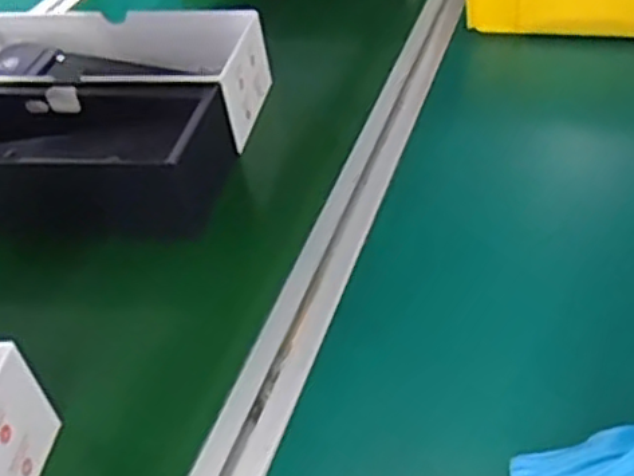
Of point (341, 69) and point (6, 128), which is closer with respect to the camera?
point (6, 128)

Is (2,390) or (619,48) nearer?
(2,390)

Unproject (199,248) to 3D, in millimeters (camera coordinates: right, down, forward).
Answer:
(-88, 8, 619)

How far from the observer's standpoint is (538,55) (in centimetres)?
72.9

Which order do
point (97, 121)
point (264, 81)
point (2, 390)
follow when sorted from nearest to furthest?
point (2, 390), point (97, 121), point (264, 81)

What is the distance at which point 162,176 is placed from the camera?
1.887 ft

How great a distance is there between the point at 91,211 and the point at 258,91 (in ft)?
0.656

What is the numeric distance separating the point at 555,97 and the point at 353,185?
210 mm

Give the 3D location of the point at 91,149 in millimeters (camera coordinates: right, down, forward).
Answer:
(-184, -73, 687)

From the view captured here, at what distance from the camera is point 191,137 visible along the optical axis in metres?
0.585

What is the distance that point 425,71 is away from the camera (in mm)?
729

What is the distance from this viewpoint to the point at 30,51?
0.770 meters

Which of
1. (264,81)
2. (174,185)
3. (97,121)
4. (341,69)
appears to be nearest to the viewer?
(174,185)

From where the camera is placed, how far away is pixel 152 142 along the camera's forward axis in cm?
67.4

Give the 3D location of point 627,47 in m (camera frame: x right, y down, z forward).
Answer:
(0.293, -0.180, 0.723)

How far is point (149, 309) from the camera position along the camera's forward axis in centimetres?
64.9

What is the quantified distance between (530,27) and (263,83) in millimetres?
262

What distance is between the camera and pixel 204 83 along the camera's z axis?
25.39 inches

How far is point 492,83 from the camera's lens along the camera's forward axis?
2.347ft

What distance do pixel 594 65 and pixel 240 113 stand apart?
1.054ft

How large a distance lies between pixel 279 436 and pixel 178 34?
1.401 ft

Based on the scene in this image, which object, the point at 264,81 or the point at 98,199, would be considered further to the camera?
the point at 264,81

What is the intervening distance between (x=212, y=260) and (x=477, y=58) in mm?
317
